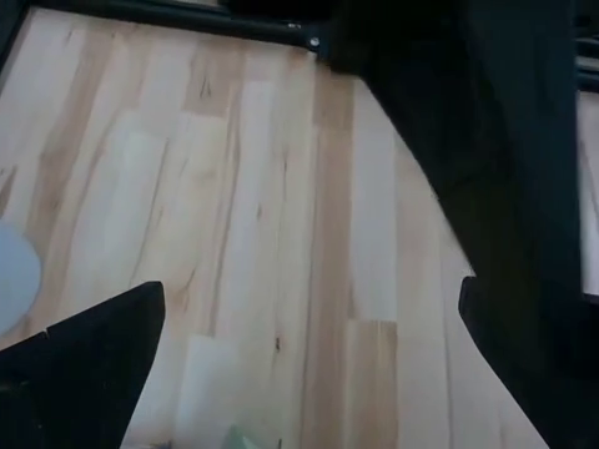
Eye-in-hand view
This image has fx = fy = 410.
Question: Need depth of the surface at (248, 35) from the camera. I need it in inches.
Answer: 17.5

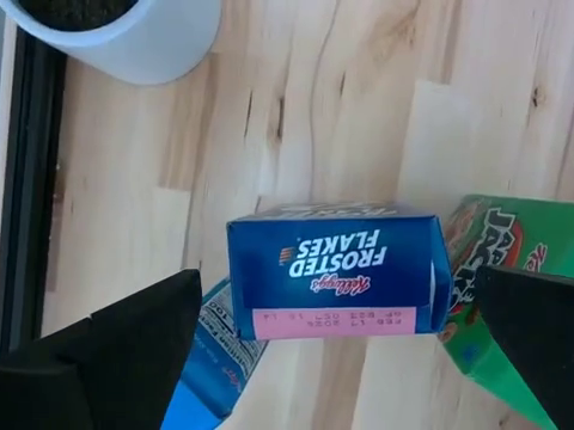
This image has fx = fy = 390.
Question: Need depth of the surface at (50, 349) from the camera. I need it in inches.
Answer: 2.5

